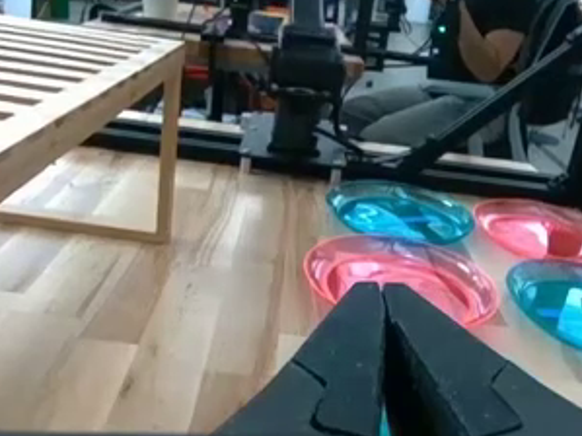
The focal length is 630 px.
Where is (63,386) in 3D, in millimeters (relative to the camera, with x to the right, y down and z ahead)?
(-130, 97, 372)

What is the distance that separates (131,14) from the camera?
1921 mm

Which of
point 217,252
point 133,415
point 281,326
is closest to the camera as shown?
point 133,415

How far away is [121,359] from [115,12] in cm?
172.9

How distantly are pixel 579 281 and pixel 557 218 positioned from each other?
0.492 feet

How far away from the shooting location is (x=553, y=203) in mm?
770

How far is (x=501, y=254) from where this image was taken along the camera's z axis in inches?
24.24

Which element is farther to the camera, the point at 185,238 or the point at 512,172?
the point at 512,172

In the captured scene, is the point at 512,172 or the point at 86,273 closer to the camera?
the point at 86,273

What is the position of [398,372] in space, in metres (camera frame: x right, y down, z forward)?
(0.014, 0.021, 0.084)

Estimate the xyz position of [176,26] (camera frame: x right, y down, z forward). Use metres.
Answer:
(-0.333, -0.562, 1.848)

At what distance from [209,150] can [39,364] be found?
16.70 inches

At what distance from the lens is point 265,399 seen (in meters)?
0.066

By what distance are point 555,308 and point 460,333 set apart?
0.478 m

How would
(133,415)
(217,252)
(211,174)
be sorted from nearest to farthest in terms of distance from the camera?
(133,415), (217,252), (211,174)

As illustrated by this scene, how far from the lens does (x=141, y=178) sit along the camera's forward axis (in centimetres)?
69.3

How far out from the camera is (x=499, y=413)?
6.1 cm

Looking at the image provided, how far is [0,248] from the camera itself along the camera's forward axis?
0.515 m

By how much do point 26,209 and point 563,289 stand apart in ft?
1.588

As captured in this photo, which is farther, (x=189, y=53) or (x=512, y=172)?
(x=189, y=53)

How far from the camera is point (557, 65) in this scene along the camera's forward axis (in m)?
0.715

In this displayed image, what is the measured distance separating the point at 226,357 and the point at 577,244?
41.7cm

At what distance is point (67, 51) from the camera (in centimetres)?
40.9
